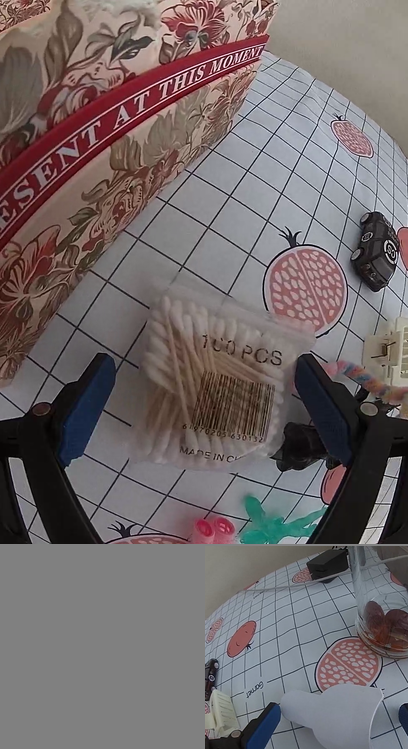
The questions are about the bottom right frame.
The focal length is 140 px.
how far away is the flattened white paper cone at pixel 343,721 from the camera in this shot
8.7 cm

How far from the surface at 294,664 is the black charger at pixel 327,563?
15.7 cm

From this vantage point, how far off is the black charger at pixel 327,563?
19.2 cm

does the camera sit more than 30 cm from the surface at 294,664
Yes or no?
no

Give me the depth of the surface at 369,560.
6.6 cm

Check: the surface at 285,583 nearer than 13 cm to camera? Yes or no?
no

Looking at this photo, would you say the surface at 344,607 is nearer to the camera than the surface at 397,696? Yes or no?
no

Between the flattened white paper cone at pixel 343,721 and the surface at 269,593, what's the distance?
26.5 cm

